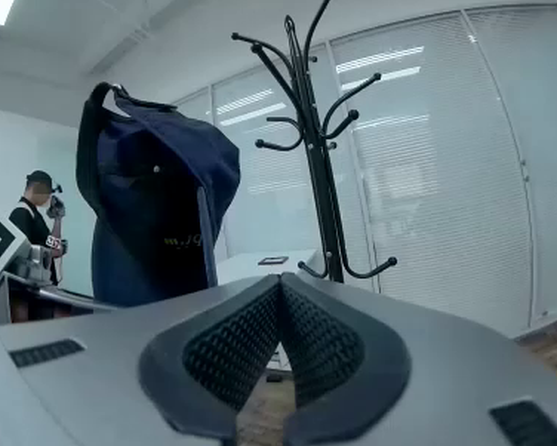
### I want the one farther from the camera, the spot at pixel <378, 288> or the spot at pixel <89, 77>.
spot at pixel <89, 77>

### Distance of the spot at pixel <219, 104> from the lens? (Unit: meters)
1.65

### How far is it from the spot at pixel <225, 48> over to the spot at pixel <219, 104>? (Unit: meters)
0.55

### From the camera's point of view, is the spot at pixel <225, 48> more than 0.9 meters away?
Yes.

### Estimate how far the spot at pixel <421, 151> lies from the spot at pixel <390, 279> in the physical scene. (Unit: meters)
0.83

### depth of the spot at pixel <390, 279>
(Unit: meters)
1.38

